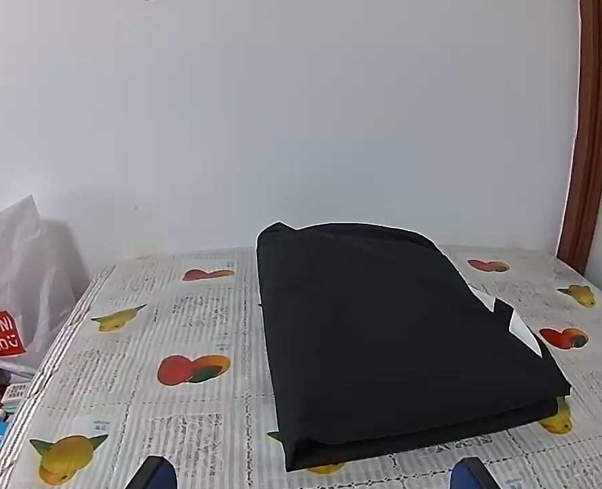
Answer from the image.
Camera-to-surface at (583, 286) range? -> about 62.3 cm
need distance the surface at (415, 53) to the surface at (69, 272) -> about 76.3 cm
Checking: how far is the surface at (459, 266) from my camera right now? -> about 69.4 cm
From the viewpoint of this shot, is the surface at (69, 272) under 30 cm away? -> no
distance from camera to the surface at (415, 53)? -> about 67.9 cm
